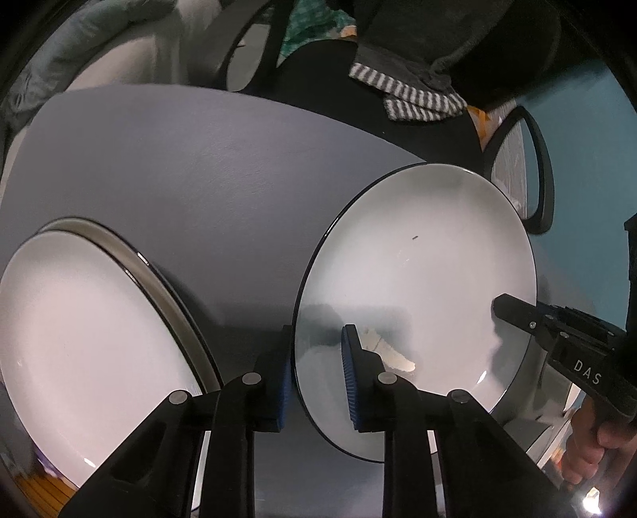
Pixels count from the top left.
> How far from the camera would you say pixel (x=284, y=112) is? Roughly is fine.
12 cm
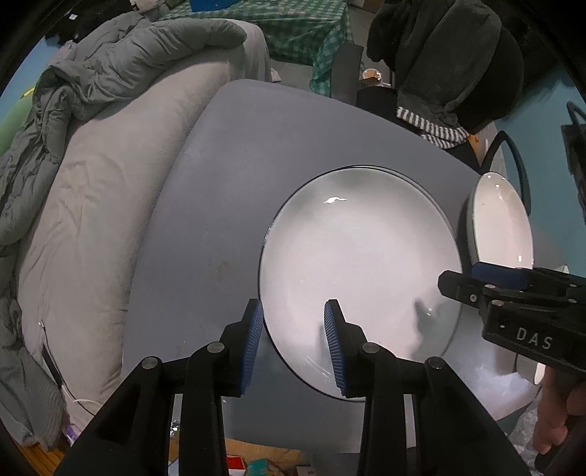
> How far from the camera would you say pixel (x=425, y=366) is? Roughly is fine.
6 cm
